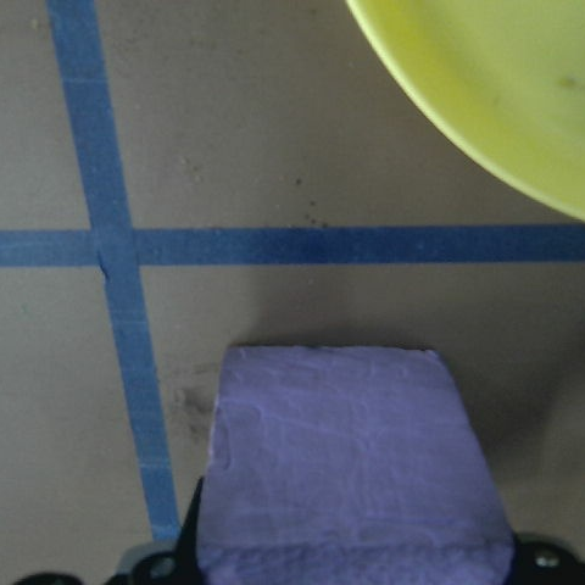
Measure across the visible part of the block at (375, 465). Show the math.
Physical size: about 5.8 cm
Edges: (207, 465), (486, 465)
Size in pixels = 486 - 207 = 279 px
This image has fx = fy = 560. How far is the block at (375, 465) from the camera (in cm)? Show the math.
Distance from the camera = focal length * physical size / size in pixels = 560 * 5.8 / 279 = 11.6 cm
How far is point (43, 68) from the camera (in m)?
0.122
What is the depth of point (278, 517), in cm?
10.3
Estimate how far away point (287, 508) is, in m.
0.105
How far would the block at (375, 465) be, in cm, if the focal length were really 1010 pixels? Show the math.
Distance from the camera = focal length * physical size / size in pixels = 1010 * 5.8 / 279 = 21.0 cm
